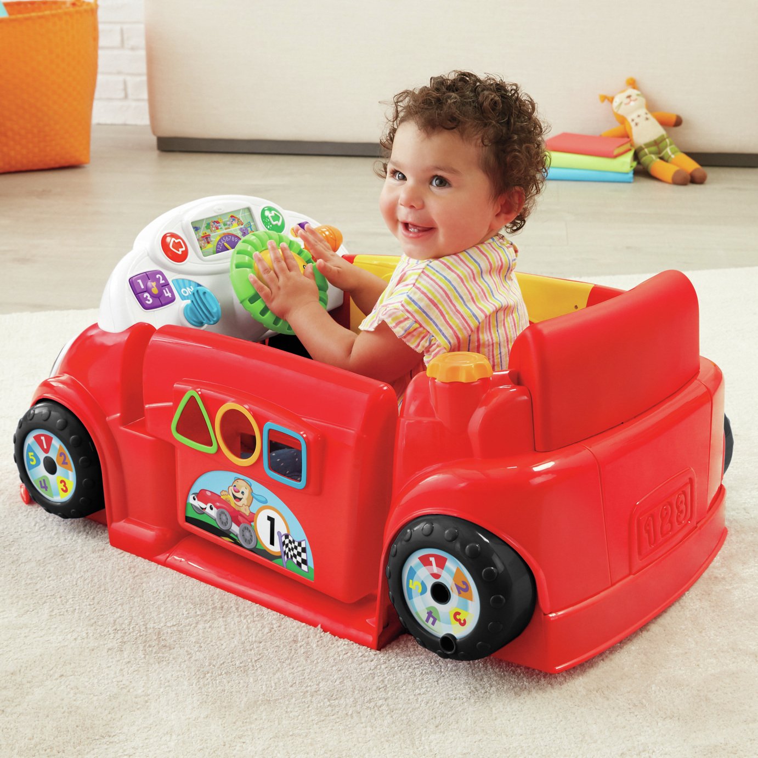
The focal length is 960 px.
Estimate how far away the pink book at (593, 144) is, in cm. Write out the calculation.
Endpoints: (546, 141), (631, 149)
Physical span ~ 20.7 cm
Span in pixels = sqrt((631 - 546)**2 + (149 - 141)**2) = 85 px
Depth = focal length * physical span / span in pixels = 960 * 20.7 / 85 = 233.8 cm
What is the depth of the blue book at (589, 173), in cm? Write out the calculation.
Endpoints: (547, 173), (633, 176)
Physical span ~ 20.8 cm
Span in pixels = sqrt((633 - 547)**2 + (176 - 173)**2) = 86 px
Depth = focal length * physical span / span in pixels = 960 * 20.8 / 86 = 232.2 cm
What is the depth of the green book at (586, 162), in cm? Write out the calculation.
Endpoints: (549, 162), (633, 160)
Physical span ~ 20.3 cm
Span in pixels = sqrt((633 - 549)**2 + (162 - 160)**2) = 84 px
Depth = focal length * physical span / span in pixels = 960 * 20.3 / 84 = 232.0 cm
